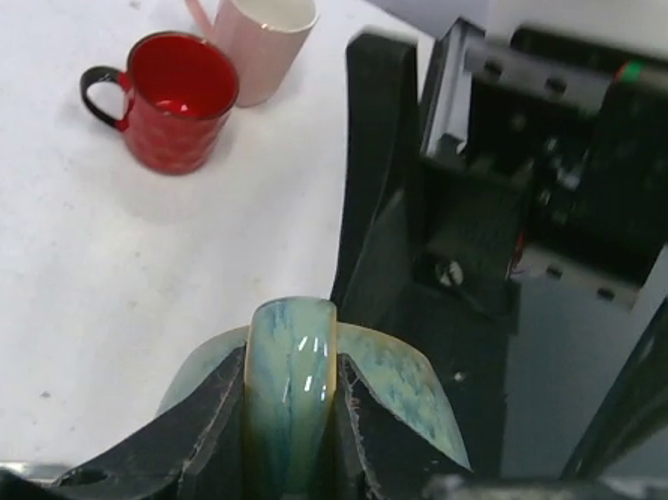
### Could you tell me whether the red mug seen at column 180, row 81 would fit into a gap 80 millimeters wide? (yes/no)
No

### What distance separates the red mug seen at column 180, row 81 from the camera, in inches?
Roughly 20.5 inches

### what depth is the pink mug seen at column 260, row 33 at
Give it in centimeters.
Roughly 48.6 centimeters

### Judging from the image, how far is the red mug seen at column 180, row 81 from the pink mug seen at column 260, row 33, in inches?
Roughly 3.4 inches

